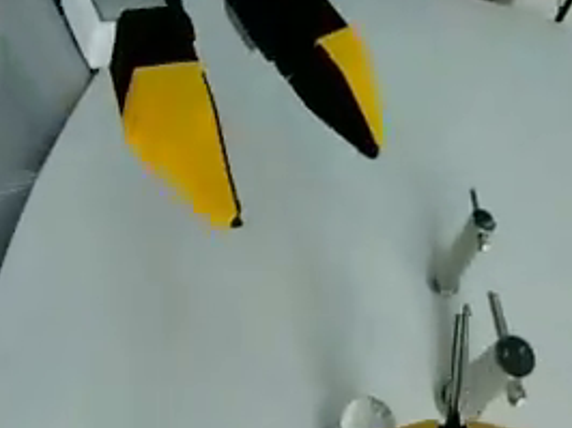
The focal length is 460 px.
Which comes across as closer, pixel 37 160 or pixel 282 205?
pixel 282 205

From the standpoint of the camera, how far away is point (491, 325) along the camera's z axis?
0.759 feet

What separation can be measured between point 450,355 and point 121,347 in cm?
17.2

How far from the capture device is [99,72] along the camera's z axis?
1.139 feet

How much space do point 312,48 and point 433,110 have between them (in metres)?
0.220

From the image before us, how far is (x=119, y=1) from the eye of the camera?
0.125 m

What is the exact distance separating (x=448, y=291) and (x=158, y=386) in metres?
0.163

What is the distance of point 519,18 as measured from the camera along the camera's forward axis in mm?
488

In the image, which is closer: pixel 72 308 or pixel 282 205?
pixel 72 308

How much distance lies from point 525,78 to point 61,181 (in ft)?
1.375

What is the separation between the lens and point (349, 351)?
0.728ft

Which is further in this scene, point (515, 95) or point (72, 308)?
point (515, 95)

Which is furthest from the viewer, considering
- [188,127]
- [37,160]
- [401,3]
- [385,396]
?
[401,3]

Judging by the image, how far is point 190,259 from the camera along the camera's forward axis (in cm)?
25.1

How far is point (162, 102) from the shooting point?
117mm

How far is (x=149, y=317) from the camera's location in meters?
0.228

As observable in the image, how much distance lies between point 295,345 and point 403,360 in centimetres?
5.5

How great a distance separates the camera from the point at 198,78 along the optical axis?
122 millimetres

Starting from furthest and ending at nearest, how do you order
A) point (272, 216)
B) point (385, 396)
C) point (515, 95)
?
1. point (515, 95)
2. point (272, 216)
3. point (385, 396)

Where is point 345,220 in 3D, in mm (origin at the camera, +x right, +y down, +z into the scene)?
(35, 4, 273)

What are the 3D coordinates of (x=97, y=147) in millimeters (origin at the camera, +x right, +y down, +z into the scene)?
(-134, -45, 297)

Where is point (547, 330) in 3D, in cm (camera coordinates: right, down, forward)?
(15.0, 7.0, 23.0)

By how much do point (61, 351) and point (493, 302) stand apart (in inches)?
8.43
